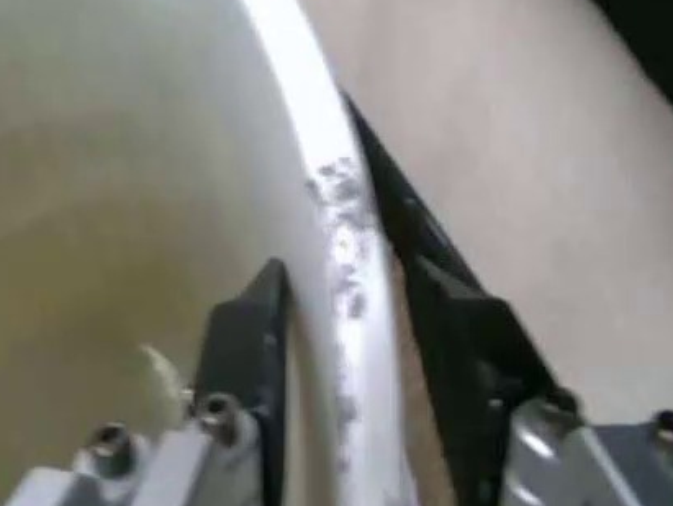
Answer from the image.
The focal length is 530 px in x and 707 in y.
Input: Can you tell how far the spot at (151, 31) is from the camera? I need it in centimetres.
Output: It's about 14.0 centimetres away.
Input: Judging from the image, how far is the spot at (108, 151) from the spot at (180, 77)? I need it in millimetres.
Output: ~46 millimetres
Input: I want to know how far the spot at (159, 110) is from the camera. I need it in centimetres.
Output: 15.6 centimetres.
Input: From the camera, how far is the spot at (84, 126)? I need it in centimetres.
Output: Its depth is about 16.8 centimetres.
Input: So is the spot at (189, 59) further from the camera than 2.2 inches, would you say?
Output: Yes.
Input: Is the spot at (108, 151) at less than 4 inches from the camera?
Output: No.
